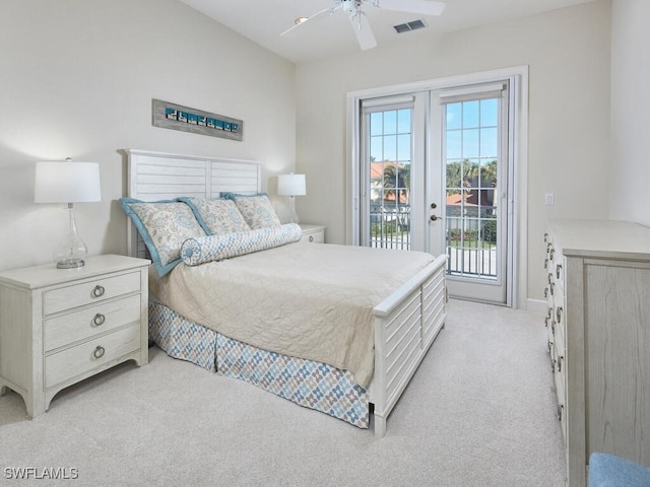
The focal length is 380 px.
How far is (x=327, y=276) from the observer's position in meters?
2.29

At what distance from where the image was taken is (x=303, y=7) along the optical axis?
344 cm

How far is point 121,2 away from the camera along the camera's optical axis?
2895mm

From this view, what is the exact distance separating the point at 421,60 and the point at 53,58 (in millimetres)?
3316

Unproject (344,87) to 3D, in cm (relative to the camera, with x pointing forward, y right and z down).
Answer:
(457, 24, -186)

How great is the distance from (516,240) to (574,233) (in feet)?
6.68

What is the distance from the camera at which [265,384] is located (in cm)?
226

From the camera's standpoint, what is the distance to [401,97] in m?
4.24

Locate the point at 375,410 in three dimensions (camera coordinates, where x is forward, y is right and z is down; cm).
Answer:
(187, 25, 82)

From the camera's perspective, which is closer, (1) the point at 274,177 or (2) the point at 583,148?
(2) the point at 583,148

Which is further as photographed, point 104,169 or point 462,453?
point 104,169

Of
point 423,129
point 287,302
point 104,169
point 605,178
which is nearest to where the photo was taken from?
point 287,302

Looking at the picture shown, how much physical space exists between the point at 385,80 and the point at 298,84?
47.1 inches

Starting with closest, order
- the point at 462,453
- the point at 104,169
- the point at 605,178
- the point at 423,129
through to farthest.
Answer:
the point at 462,453, the point at 104,169, the point at 605,178, the point at 423,129

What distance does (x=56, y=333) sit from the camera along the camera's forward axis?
208cm

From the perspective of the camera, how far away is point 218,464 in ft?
5.47

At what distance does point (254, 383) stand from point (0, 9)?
267cm

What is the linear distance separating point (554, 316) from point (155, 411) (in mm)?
2257

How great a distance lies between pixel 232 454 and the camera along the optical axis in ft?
5.68

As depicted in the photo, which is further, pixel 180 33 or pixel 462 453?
pixel 180 33

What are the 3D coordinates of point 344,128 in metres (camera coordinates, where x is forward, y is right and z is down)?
(4.62, 0.24, -1.39)

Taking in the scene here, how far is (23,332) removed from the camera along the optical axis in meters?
2.04

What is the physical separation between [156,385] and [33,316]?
780 millimetres
